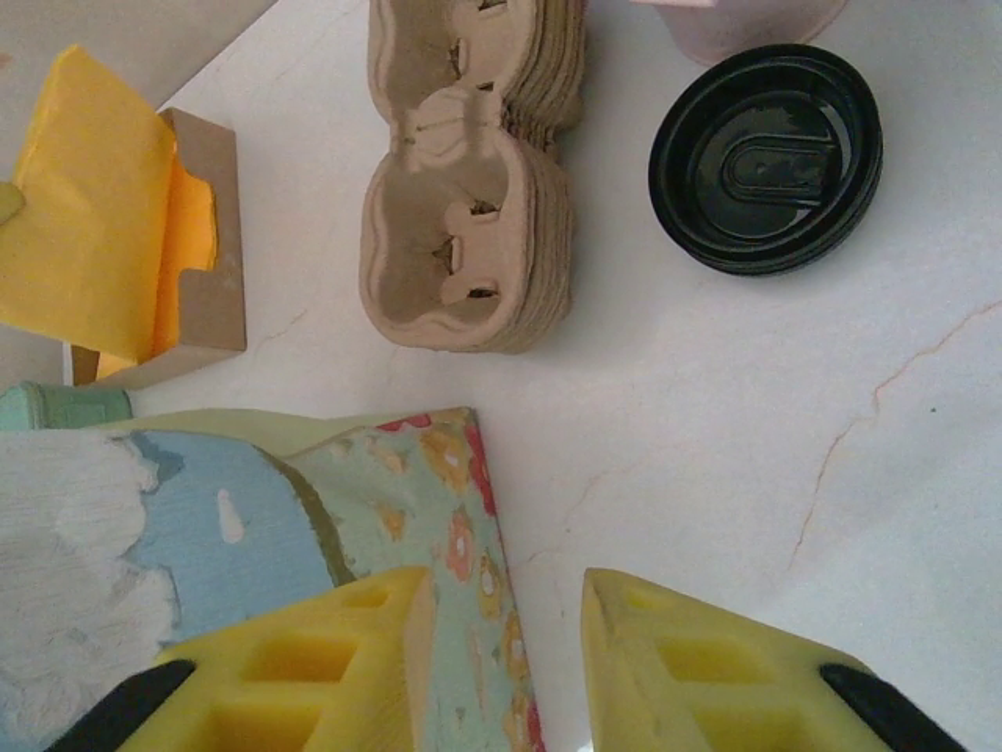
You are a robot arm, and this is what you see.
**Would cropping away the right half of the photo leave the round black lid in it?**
No

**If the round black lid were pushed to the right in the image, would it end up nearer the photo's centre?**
No

